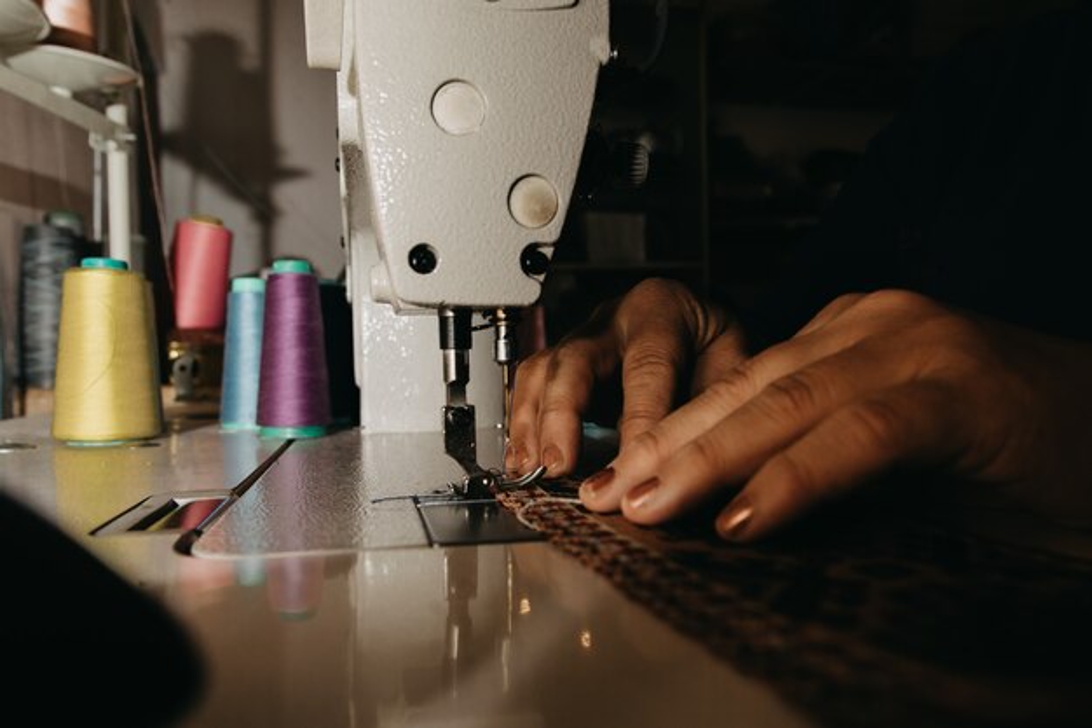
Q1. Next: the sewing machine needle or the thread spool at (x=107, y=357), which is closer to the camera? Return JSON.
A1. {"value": "sewing machine needle"}

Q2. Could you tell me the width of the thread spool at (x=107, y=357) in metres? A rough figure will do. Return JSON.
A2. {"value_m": 0.05}

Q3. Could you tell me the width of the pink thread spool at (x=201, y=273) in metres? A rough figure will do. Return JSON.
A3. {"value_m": 0.05}

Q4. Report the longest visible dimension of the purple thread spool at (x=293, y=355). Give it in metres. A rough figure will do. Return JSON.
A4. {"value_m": 0.10}

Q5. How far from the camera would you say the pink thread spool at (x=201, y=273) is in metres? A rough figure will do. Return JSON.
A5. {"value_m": 0.93}

